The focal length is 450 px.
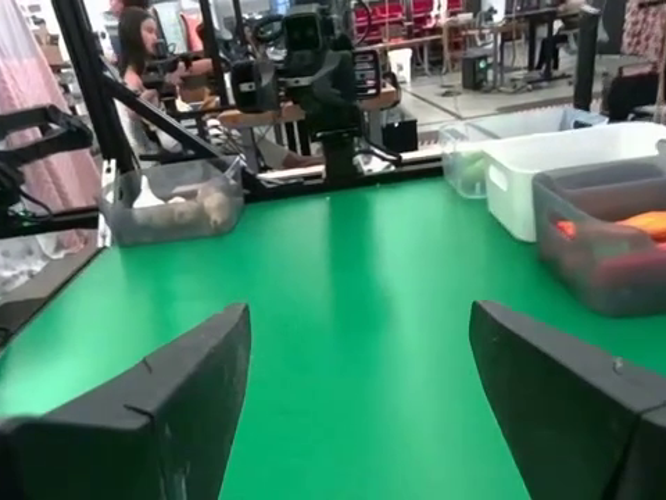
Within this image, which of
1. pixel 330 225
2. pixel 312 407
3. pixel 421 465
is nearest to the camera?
pixel 421 465

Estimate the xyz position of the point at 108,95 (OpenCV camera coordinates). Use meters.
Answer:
(-0.360, -0.248, 0.704)

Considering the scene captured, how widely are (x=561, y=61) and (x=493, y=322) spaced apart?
5.460m

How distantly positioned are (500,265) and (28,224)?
2.650ft

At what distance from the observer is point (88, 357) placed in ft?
1.355

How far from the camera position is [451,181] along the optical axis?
0.680 meters

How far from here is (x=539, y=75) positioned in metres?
4.705

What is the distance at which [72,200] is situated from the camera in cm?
309.5

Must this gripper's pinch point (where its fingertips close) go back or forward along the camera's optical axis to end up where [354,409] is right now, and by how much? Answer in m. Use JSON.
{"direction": "forward", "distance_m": 0.198}

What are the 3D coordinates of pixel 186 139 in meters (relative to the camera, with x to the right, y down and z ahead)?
(-0.254, -0.191, 0.769)

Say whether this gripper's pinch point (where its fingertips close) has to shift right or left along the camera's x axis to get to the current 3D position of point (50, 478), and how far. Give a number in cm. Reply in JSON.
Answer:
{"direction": "left", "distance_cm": 3.0}

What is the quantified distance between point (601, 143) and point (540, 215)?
20.9 cm

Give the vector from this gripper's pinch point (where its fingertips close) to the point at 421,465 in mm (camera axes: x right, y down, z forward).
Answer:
(44, 105, 150)

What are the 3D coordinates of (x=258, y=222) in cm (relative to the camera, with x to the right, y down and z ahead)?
(-11.4, -4.1, 68.6)

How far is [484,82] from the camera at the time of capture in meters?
4.604

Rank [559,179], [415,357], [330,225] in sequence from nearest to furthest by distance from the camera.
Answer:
[415,357] < [559,179] < [330,225]

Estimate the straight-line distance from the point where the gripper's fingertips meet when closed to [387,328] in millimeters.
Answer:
283

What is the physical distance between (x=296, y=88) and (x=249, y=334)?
1.619 ft

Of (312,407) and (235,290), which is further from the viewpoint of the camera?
(235,290)

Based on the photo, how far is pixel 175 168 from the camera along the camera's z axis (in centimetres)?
75.0

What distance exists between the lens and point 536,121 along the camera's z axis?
2.361 ft

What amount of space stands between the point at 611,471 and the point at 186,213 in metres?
0.648

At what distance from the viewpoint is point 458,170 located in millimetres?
645

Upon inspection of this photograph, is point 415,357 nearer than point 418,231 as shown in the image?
Yes

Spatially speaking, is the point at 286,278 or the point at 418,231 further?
the point at 418,231

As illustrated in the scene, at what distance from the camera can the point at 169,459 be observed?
0.061 metres

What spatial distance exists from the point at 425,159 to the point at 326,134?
198mm
